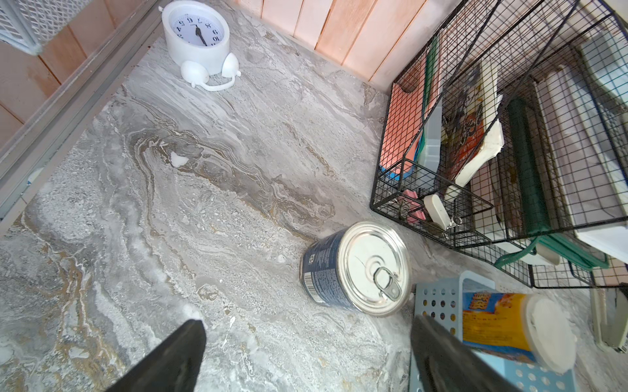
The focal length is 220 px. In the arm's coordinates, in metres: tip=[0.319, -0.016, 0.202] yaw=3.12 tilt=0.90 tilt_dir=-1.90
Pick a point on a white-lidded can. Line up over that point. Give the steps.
White-lidded can: pixel (354, 264)
Going straight down, the gripper lands at: (252, 304)
Offset right in the image: about 0.078 m
Offset up in the image: about 0.036 m
Image right, in the arm's axes = (cos(yaw), sin(yaw)) = (cos(3.12), sin(3.12)) = (-1.000, 0.022)
Image up, in the arm's axes = (-sin(yaw), cos(yaw)) = (-0.022, -1.000)
Move = offset right * image right + offset up * image up = 0.078 * (-1.000, 0.022) + 0.036 * (-0.022, -1.000) = (-0.079, -0.034) m
Target = tip + move = (0.319, -0.016) + (-0.079, -0.034) = (0.240, -0.050) m
Length of the move = sqrt((-0.079)^2 + (-0.034)^2) = 0.086 m
Lined up before the move (within 0.02 m)? 0.086 >= 0.02, so no
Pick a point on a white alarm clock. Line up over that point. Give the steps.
White alarm clock: pixel (195, 26)
Going straight down, the gripper lands at: (252, 304)
Offset right in the image: about -0.118 m
Offset up in the image: about 0.351 m
Image right, in the arm's axes = (cos(yaw), sin(yaw)) = (cos(3.12), sin(3.12)) = (-1.000, 0.022)
Image up, in the arm's axes = (-sin(yaw), cos(yaw)) = (-0.022, -1.000)
Move = offset right * image right + offset up * image up = -0.118 * (-1.000, 0.022) + 0.351 * (-0.022, -1.000) = (0.110, -0.354) m
Target = tip + move = (0.319, -0.016) + (0.110, -0.354) = (0.429, -0.370) m
Length of the move = sqrt(0.110^2 + (-0.354)^2) = 0.371 m
Lined up before the move (within 0.02 m)? 0.371 >= 0.02, so no
